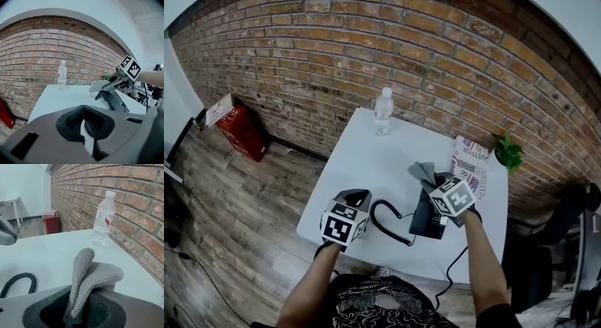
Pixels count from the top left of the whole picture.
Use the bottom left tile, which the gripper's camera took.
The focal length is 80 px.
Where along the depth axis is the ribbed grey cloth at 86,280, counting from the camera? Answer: 9.3 centimeters.
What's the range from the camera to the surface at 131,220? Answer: 32.0 centimeters.
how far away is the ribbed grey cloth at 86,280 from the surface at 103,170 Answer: 56.0 centimeters.
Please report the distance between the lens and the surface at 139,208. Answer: 27.5 centimeters.
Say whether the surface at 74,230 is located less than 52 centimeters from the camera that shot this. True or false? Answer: False.
